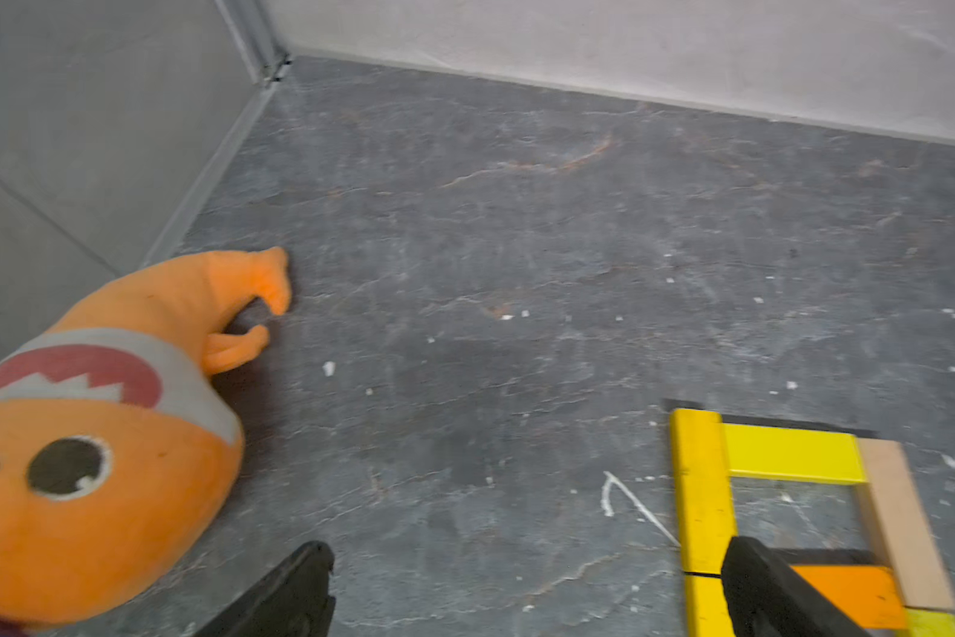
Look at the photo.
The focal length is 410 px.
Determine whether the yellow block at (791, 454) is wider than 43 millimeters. no
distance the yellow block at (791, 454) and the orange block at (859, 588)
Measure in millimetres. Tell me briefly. Just about 72 millimeters.
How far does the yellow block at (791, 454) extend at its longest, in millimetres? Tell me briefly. Estimated 86 millimeters.
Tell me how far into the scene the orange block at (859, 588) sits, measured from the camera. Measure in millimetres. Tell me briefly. Somewhere near 226 millimeters.
